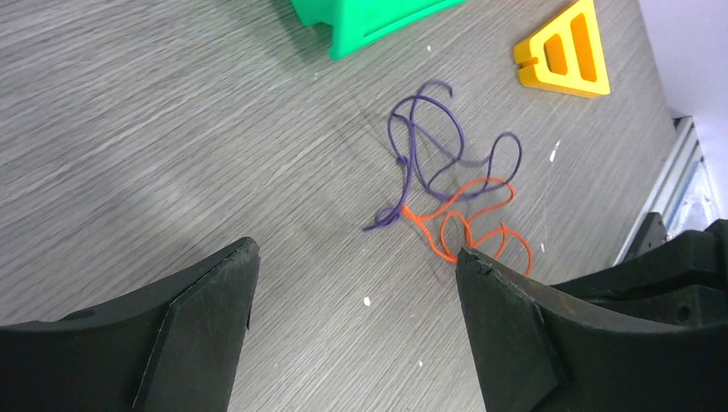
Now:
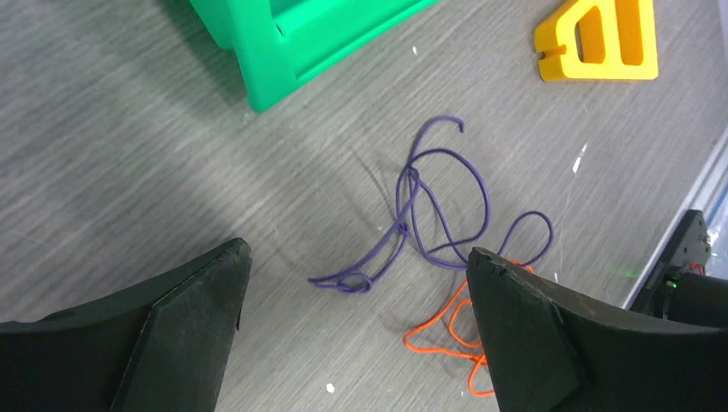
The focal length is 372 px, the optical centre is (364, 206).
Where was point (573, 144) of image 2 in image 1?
[548, 139]
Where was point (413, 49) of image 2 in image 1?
[428, 47]
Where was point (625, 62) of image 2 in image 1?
[583, 77]
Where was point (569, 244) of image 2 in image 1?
[551, 221]
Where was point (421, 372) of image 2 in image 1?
[437, 306]
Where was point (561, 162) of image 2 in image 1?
[540, 151]
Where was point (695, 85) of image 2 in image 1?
[642, 110]
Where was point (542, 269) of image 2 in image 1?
[531, 237]
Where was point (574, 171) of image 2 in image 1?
[551, 160]
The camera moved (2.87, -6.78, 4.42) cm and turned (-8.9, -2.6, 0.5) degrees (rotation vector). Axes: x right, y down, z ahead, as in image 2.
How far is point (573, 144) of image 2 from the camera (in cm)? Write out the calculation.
Same point in image 1: (548, 139)
Lens distortion: small
With the camera's turn undone = (548, 139) rotated by (8.9, 2.6, -0.5) degrees = (577, 73)
Parallax in y = 73 - 144 = -71 px
Pixels from centre = 73 - 206 = -133 px
Depth = (focal length * move down - pixels from centre * move ahead) / parallax = (372 * (-6.78) - (-133) * 4.42) / (-71) = (-2522.16 - (-587.86)) / (-71) = -1934.3 / (-71) = 27.2 cm
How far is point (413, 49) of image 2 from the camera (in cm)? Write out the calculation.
Same point in image 1: (428, 47)
Lens distortion: small
With the camera's turn undone = (428, 47) rotated by (8.9, 2.6, -0.5) degrees = (450, -29)
Parallax in y = -29 - 49 = -78 px
Pixels from centre = -29 - 206 = -235 px
Depth = (focal length * move down - pixels from centre * move ahead) / parallax = (372 * (-6.78) - (-235) * 4.42) / (-78) = (-2522.16 - (-1038.7)) / (-78) = -1483.46 / (-78) = 19.0 cm
